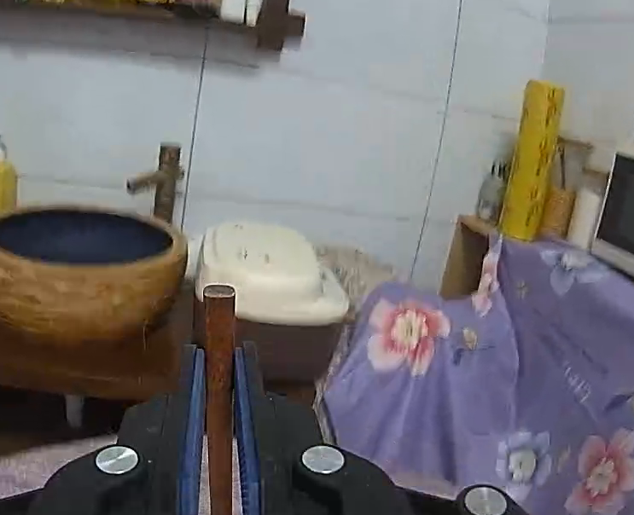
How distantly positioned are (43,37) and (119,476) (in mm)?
1107

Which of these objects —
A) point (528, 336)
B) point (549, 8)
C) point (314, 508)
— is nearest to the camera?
point (314, 508)

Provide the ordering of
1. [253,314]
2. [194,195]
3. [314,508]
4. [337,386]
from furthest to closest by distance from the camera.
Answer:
[194,195]
[337,386]
[253,314]
[314,508]

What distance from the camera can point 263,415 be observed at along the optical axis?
93mm

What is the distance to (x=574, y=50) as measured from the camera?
1152 millimetres

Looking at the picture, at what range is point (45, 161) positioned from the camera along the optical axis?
0.996 metres

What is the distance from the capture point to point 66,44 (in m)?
0.932

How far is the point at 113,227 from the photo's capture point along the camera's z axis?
3.170ft

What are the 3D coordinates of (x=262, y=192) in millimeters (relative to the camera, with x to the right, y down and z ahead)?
(-121, -146, 1165)

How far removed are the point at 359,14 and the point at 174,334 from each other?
0.799m

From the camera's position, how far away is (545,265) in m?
1.015

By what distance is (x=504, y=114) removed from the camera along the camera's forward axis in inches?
50.66

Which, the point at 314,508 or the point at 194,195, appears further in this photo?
the point at 194,195

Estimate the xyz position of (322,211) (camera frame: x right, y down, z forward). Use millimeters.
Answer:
(15, -106, 1224)

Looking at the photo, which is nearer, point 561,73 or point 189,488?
point 189,488

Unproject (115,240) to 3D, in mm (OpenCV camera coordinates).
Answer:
(-386, -30, 956)

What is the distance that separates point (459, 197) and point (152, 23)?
0.856 m

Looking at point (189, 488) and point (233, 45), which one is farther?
point (233, 45)

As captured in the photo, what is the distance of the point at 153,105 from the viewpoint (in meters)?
1.030

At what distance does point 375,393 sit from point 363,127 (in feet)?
2.082

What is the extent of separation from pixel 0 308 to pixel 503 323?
0.941m

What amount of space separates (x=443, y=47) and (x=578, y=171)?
43.5 centimetres

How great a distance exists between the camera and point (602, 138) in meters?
1.080
